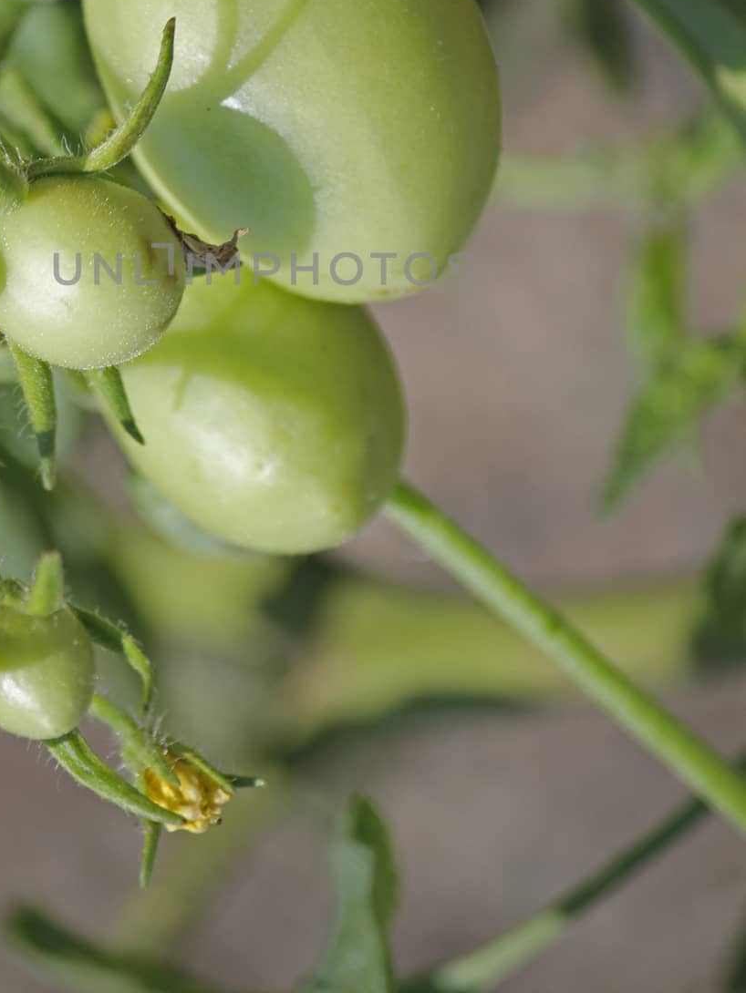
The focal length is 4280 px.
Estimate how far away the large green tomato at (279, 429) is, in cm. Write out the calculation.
Edge pixels: (120, 435), (406, 435)
Physical size ≈ 2.8 cm
Apparent size = 406 − 120 = 286 px
Distance = focal length × physical size ÷ apparent size = 4280 × 2.8 ÷ 286 = 41.9 cm
